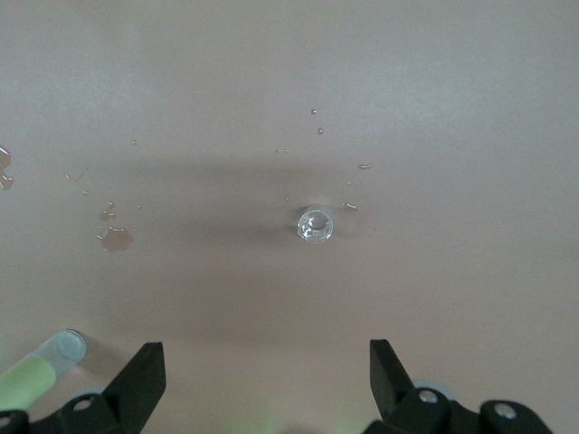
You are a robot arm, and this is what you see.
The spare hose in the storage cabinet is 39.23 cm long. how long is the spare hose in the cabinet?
The spare hose is 39.23 cm long.
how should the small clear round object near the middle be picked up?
gently, with a light grip
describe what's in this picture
A small clear round object sits on a wet, pale surface with scattered droplets, with a clear and pale green cylindrical object at the lower left and black gripper fingers at the bottom.
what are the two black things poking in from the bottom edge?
gripper fingers
If I'm looking through this camera, how far away is the spot at (454, 14)? Reply in plain English.
Approximately 475 millimeters.
How far away from the viewer does the spot @ (316, 224) sit? Reply in plain English.
It's roughly 575 millimeters from the lens.
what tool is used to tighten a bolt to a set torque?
a torque wrench
